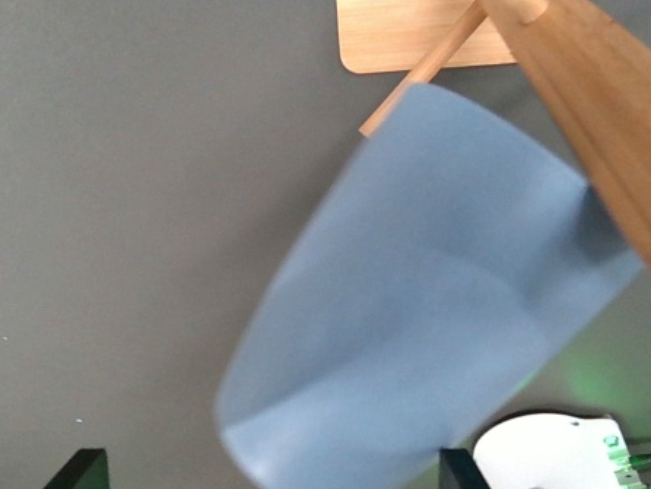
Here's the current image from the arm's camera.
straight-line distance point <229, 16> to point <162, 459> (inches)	22.4
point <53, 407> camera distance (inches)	26.6
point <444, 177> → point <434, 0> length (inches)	11.4
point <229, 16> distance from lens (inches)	15.8
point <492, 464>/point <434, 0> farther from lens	point <492, 464>
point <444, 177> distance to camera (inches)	5.0
